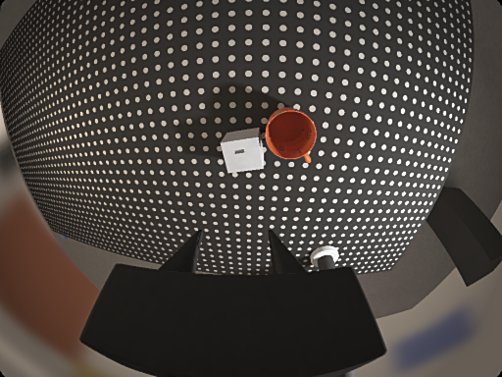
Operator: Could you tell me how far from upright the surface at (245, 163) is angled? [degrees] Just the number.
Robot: 90
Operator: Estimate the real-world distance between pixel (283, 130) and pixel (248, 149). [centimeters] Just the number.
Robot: 9
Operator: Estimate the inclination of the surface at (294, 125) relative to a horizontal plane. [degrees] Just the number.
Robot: 0
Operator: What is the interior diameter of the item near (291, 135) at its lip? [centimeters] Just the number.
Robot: 8
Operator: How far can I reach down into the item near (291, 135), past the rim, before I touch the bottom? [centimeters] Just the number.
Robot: 7
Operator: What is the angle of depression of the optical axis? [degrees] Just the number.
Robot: 57
